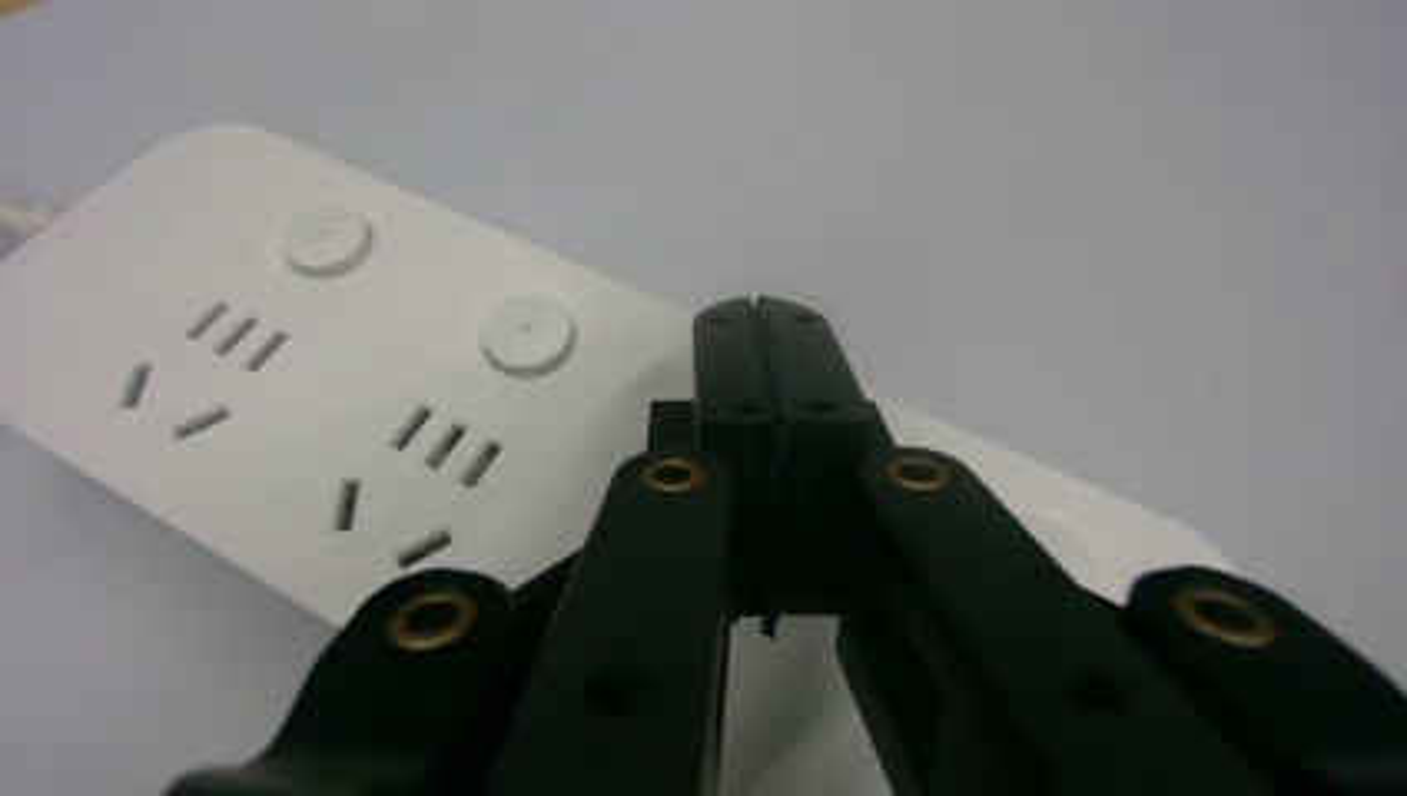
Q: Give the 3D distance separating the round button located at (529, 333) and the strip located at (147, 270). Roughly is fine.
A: 3 in.
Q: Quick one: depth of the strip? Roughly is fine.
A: 5 in.
